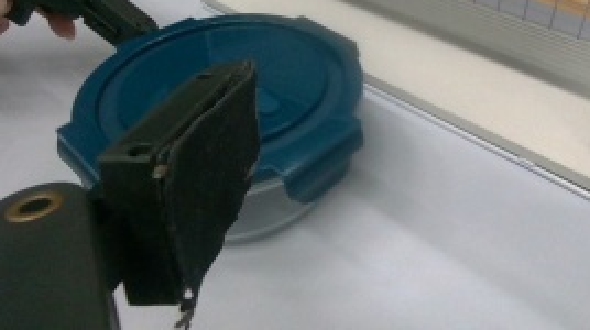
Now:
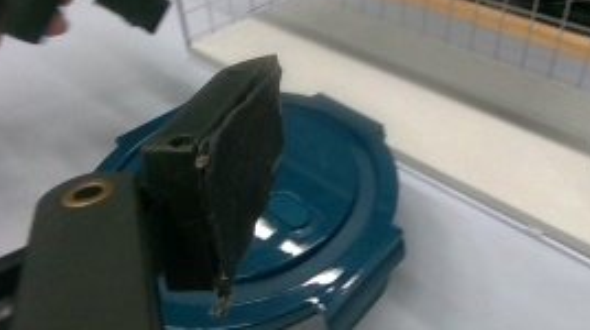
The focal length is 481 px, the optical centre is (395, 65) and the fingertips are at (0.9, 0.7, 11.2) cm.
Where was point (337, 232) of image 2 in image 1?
[302, 121]
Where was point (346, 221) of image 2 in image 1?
[311, 112]
